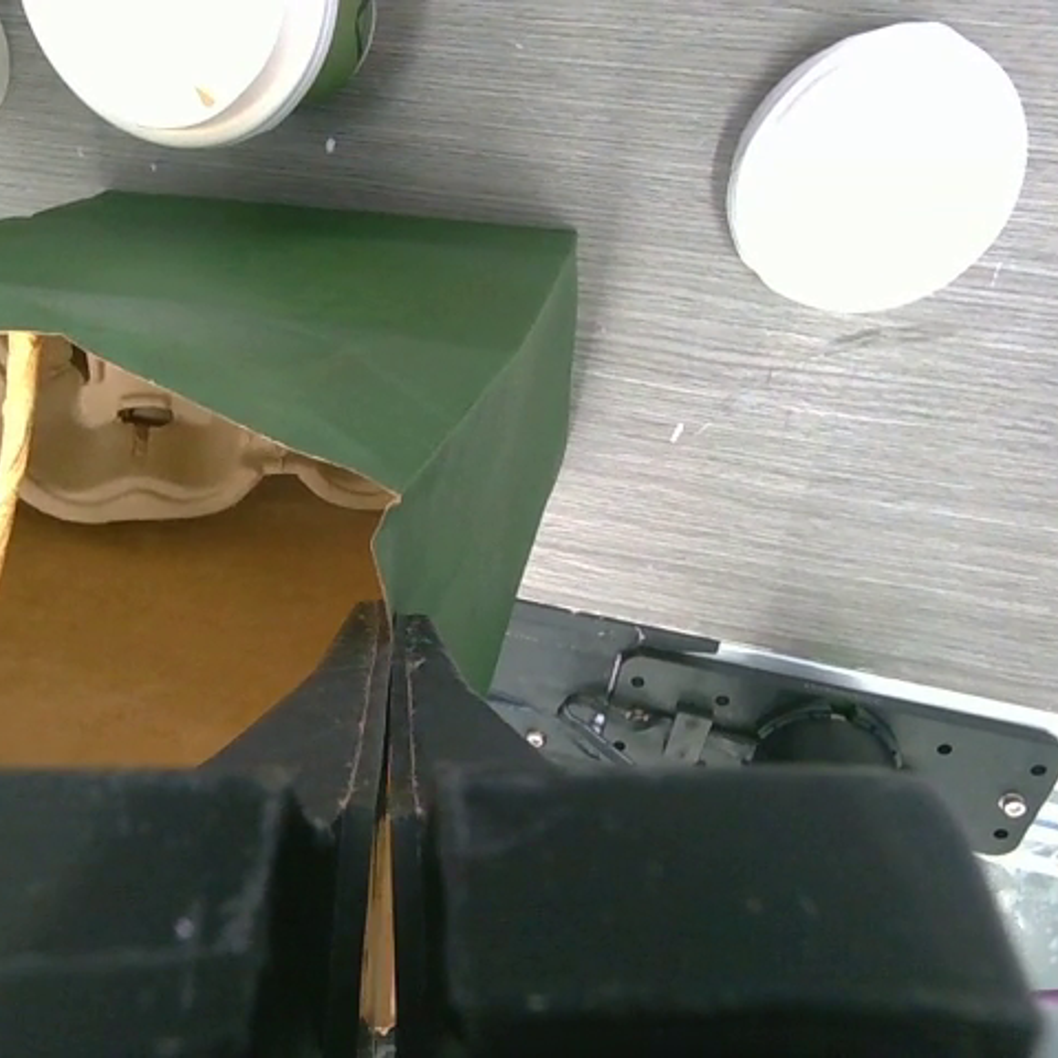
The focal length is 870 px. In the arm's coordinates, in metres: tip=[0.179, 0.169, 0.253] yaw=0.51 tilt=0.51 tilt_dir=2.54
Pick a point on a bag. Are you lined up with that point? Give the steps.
Bag: at (391, 351)
Spot straight below the gripper: (542, 344)
Gap right in the picture ≈ -0.013 m
Gap up in the picture ≈ 0.038 m
Picture right, in the arm's axes = (cos(yaw), sin(yaw)) = (cos(0.51), sin(0.51)) = (0.873, 0.488)
Picture up, in the arm's axes = (-sin(yaw), cos(yaw)) = (-0.488, 0.873)
Move = gap right · picture right + gap up · picture up = -0.013 · (0.873, 0.488) + 0.038 · (-0.488, 0.873) = (-0.030, 0.027) m
Goal = tip + move = (0.179, 0.169) + (-0.030, 0.027) = (0.149, 0.196) m
Length of the move = √((-0.030)² + 0.027²) = 0.040 m
Lined up (within 0.02 m)? 0.040 ≥ 0.02, so no
